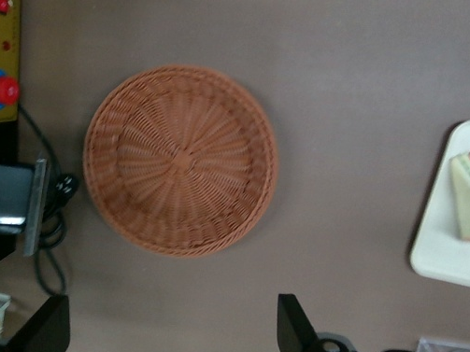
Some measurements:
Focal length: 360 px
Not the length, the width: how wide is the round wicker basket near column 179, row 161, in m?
0.290 metres.
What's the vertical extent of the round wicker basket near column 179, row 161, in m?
0.054 metres.
